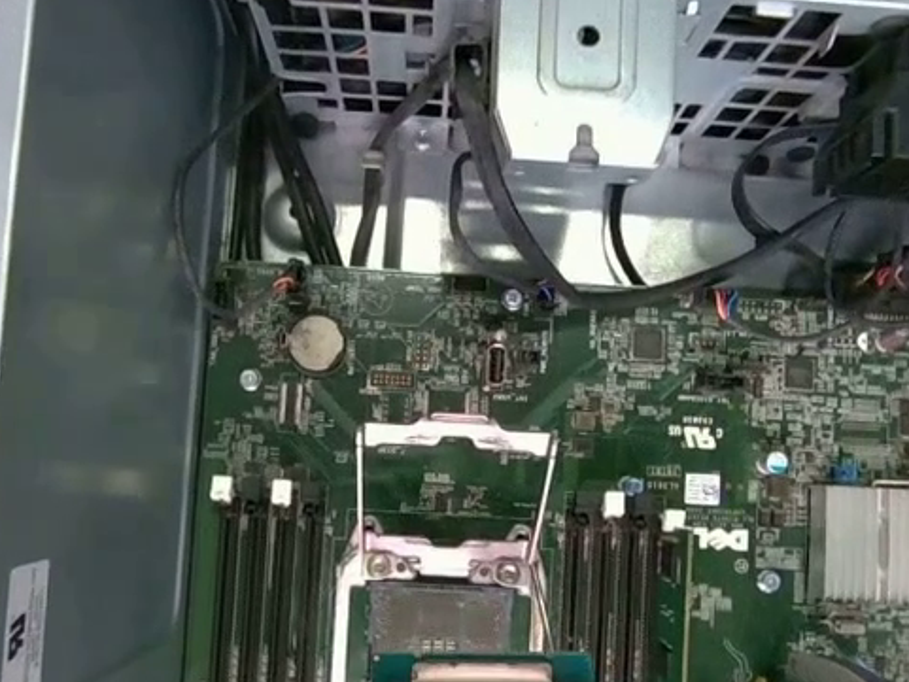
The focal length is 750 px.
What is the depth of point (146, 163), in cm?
20.6
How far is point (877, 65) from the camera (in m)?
0.222
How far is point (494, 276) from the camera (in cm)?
27.7
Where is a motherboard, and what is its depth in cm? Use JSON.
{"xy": [450, 465], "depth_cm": 27.5}
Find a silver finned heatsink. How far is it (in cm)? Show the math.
Position in the image: (875, 537)
Edge pixels: (875, 601), (878, 488)
Apparent size = √((878 - 875)² + (601 - 488)²) = 113 px
Physical size ≈ 4.1 cm
Depth = focal length × physical size / apparent size = 750 × 4.1 / 113 = 27.2 cm
